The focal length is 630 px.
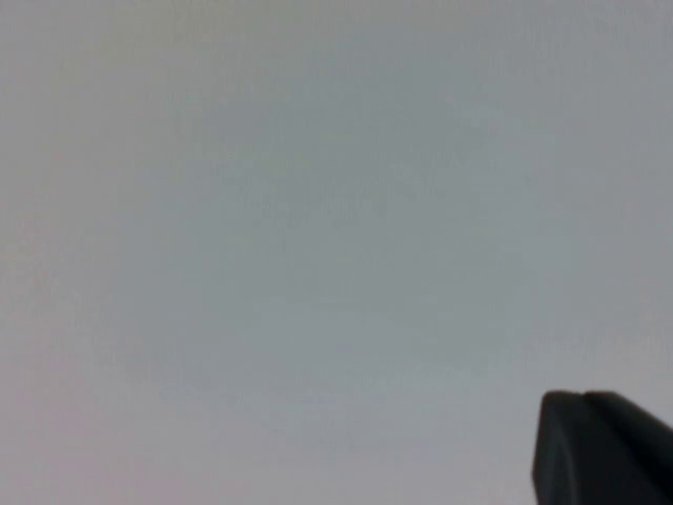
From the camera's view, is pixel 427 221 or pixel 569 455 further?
pixel 427 221

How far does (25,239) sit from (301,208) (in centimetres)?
14.4

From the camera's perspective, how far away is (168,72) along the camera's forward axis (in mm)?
308

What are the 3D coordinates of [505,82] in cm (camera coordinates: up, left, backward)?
(8.2, -8.2, -29.4)

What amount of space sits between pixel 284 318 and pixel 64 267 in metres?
0.12

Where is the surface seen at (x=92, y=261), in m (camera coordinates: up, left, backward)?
(-0.001, 0.122, -0.330)

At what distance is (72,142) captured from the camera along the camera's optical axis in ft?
1.04

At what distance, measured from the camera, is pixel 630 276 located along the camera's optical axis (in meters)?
0.31

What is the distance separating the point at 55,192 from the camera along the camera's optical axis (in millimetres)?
324

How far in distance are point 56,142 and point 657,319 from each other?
1.009ft

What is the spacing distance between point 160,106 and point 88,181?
0.175 feet

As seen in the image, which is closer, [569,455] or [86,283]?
[569,455]

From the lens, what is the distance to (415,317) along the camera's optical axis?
31.9cm

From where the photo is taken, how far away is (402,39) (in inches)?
11.63

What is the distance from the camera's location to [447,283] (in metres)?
0.31

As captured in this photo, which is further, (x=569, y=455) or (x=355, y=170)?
(x=355, y=170)

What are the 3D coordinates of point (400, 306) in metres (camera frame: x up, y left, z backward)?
(-0.024, -0.036, -0.319)

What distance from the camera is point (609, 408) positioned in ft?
0.34

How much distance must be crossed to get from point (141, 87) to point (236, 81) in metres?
0.05

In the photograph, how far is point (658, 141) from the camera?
0.29 metres

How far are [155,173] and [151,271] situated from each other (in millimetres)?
51
